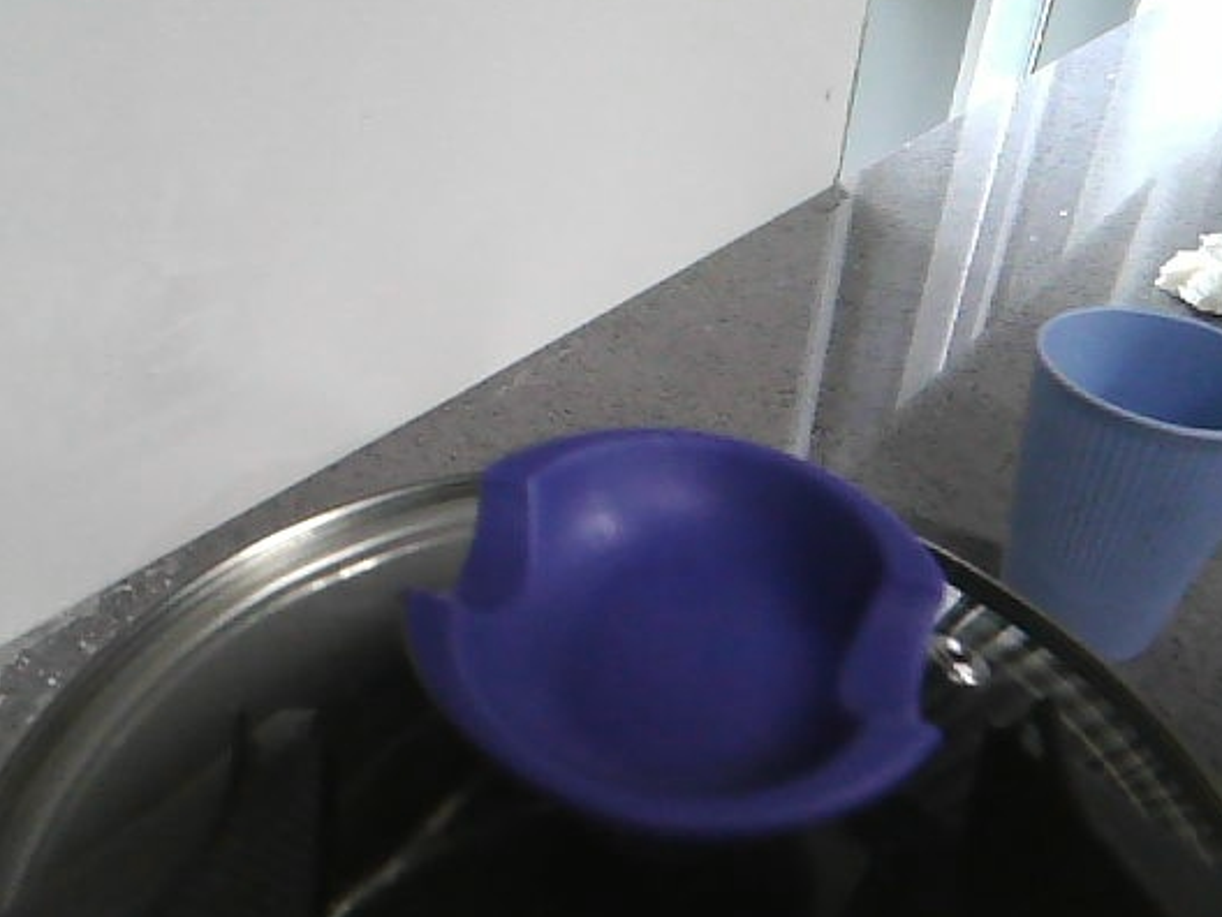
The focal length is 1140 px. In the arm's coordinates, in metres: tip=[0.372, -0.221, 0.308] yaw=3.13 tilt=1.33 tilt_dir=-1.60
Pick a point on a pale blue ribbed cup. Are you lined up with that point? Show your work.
Pale blue ribbed cup: pixel (1151, 492)
Spot straight below the gripper: (657, 799)
Error right in the picture ≈ 0.164 m
Error up in the picture ≈ 0.211 m
Picture right, in the arm's axes = (cos(yaw), sin(yaw)) = (cos(3.13), sin(3.13)) = (-1.000, 0.012)
Picture up, in the arm's axes = (-sin(yaw), cos(yaw)) = (-0.012, -1.000)
Move = error right × picture right + error up × picture up = 0.164 × (-1.000, 0.012) + 0.211 × (-0.012, -1.000) = (-0.167, -0.209) m
Target = tip + move = (0.372, -0.221) + (-0.167, -0.209) = (0.205, -0.430) m
Distance to move = √((-0.167)² + (-0.209)²) = 0.268 m
Lined up (within 0.02 m)? 0.268 ≥ 0.02, so no
